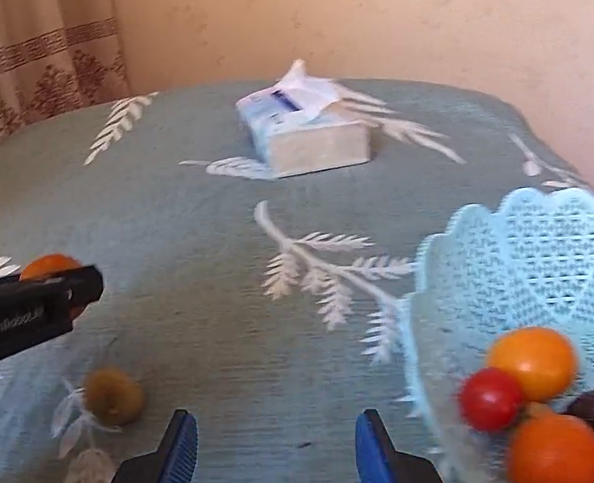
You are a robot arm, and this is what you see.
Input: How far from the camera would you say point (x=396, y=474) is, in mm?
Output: I'd say 82 mm.
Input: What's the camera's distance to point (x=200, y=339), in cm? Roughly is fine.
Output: Estimated at 22 cm.
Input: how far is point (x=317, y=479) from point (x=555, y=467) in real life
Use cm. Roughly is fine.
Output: About 9 cm apart.
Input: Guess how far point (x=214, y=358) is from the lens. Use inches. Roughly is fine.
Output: It's roughly 8 in from the lens.
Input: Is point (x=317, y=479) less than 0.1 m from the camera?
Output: nope
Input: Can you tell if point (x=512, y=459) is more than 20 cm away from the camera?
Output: nope
